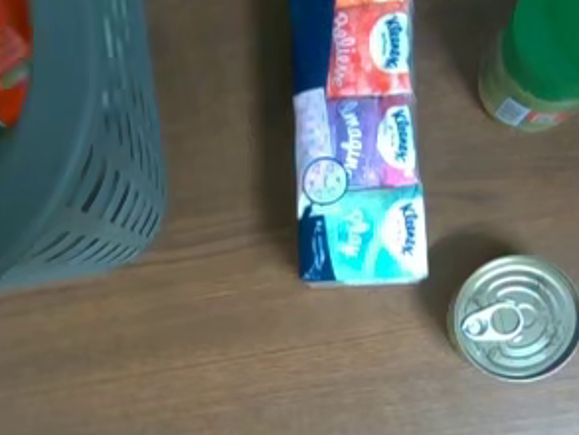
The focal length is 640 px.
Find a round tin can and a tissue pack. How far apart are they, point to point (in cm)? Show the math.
Round tin can: pixel (516, 319), depth ≈ 38.5 cm
Tissue pack: pixel (360, 123), depth ≈ 37.1 cm
Offset across the image ≈ 14.9 cm
Depth offset = 38.5 − 37.1 = 1.4 cm
Straight-line distance = √(offset across the image² + depth offset²) = √(14.9² + 1.4²) = 15.0 cm
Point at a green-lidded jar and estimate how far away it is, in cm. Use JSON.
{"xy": [562, 42], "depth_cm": 33.4}
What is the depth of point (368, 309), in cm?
42.6
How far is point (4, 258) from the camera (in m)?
0.161
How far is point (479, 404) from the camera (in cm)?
41.7
